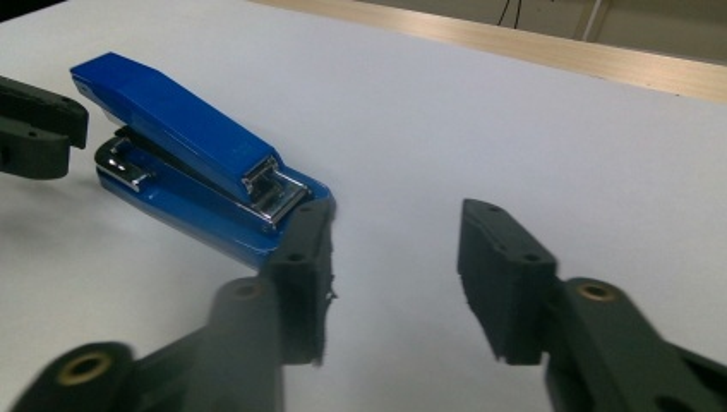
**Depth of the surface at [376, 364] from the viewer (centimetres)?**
The camera is 12.8cm from the surface at [376, 364].

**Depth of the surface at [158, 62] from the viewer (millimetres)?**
Its depth is about 301mm.

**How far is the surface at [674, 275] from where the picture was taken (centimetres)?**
Estimated at 14.3cm.

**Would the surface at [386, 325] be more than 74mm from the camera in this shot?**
yep

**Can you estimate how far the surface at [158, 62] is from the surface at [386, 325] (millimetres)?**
Approximately 289mm.

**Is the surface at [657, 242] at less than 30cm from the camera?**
yep

